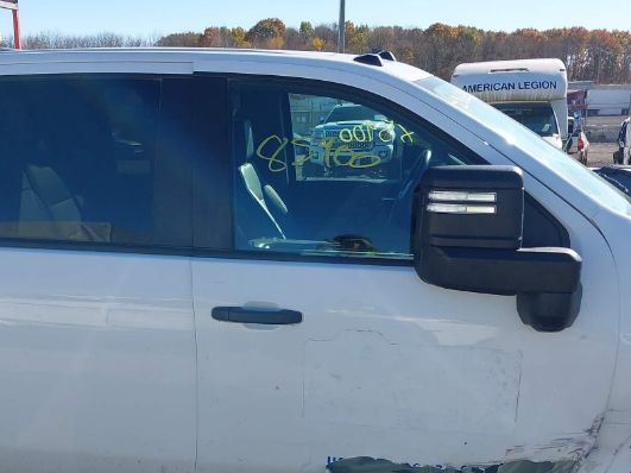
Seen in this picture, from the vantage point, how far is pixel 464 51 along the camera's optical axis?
133 ft

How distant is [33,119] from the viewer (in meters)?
2.93

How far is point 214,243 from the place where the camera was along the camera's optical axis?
8.83 ft

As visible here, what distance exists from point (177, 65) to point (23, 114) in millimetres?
610

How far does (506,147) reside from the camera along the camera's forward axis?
2671mm

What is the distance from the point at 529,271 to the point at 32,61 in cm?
188

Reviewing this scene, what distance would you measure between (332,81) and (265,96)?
44 cm

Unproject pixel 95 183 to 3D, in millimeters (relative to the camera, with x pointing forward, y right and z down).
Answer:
(2862, -790, -191)

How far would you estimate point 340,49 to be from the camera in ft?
74.6

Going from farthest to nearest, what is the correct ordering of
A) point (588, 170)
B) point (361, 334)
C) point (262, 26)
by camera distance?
1. point (262, 26)
2. point (588, 170)
3. point (361, 334)

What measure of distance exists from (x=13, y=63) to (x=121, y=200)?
2.16ft

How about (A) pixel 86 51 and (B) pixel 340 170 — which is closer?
(A) pixel 86 51

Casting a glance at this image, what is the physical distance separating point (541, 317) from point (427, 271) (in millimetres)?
367

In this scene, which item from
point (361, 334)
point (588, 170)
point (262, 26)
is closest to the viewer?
point (361, 334)

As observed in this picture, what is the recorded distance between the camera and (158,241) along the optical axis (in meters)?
2.72

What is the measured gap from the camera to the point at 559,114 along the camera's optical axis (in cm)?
1531

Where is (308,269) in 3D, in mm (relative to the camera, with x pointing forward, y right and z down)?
(2632, -24, 107)

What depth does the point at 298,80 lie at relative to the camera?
2.80m

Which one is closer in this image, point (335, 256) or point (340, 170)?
point (335, 256)

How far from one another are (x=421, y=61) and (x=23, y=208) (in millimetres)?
35738

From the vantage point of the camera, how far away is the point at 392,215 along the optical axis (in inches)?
117

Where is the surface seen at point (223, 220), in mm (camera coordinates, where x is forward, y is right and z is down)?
(2704, -308, -54)

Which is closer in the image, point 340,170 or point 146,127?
point 146,127
